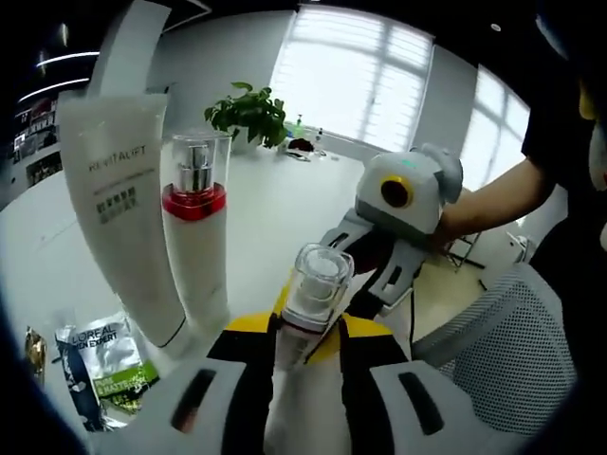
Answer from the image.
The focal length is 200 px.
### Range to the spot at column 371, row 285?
Around 14.2 cm

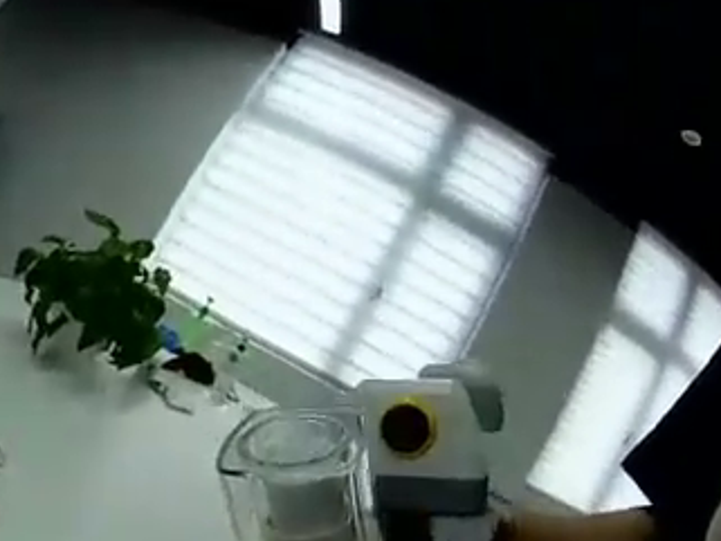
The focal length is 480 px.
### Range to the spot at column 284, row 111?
Around 272.4 cm

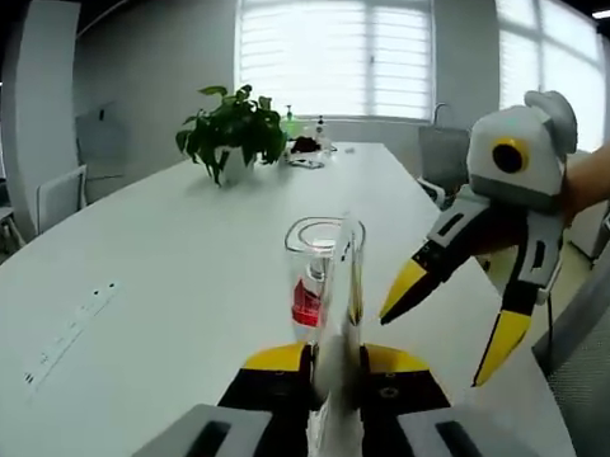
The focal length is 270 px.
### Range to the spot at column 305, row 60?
Around 203.9 cm

